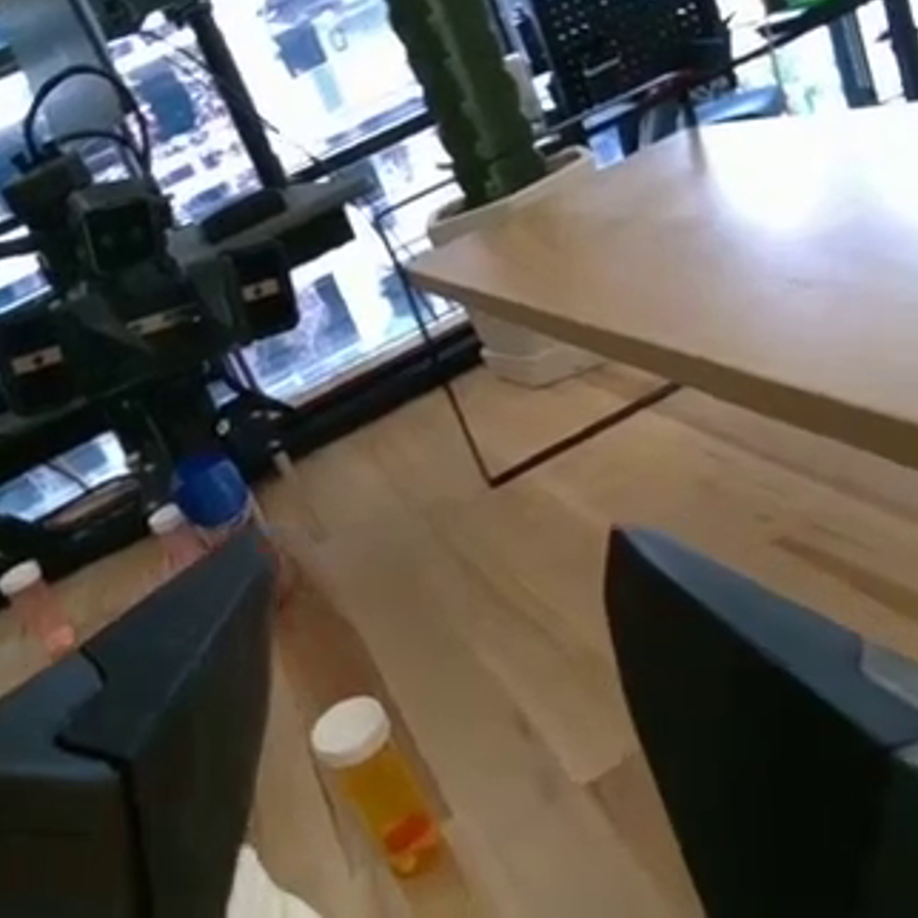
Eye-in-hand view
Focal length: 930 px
What's the remaining forward stroke to the orange vial @ x=352, y=736? (in centimeters)
roughly 15.4 centimetres

Sideways, where's the orange vial @ x=352, y=736 compared to the fingertips? (in centimeters)
1.5 centimetres to the left

vertical offset of the orange vial @ x=352, y=736 from the tool axis in the gripper frame? (in centimeters)
15.5 centimetres down

